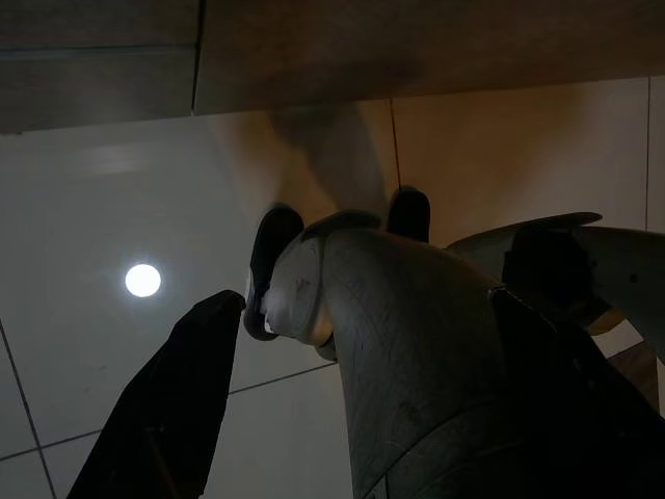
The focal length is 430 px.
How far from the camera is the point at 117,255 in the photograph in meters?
0.554

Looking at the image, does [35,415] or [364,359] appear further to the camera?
[35,415]

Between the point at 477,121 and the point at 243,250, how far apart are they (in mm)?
411

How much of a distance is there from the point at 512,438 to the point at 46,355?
0.618 meters

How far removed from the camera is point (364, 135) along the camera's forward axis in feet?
2.042

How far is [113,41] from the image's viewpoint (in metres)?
0.264

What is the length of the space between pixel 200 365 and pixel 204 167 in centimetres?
51.7

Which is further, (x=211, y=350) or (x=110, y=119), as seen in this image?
(x=110, y=119)

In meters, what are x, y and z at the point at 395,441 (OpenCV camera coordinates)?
(0.015, 0.053, 0.116)

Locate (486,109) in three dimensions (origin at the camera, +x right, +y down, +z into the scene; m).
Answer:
(0.233, -0.218, 0.668)

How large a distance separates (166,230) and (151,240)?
0.025m

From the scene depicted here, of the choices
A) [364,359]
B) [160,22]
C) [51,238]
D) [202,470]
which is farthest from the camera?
[51,238]

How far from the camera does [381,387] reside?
0.133 m

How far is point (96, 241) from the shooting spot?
0.544m

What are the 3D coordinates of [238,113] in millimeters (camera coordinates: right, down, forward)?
(-132, -175, 552)

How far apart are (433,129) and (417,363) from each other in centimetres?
56.1

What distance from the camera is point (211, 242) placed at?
582 mm

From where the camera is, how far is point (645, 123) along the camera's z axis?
0.799 metres

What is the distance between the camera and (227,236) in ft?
1.921

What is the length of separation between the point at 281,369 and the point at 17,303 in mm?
355

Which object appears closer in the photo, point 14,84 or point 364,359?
point 364,359

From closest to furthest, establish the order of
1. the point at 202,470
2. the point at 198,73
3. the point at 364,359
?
1. the point at 202,470
2. the point at 364,359
3. the point at 198,73

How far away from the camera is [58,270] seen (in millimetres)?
535
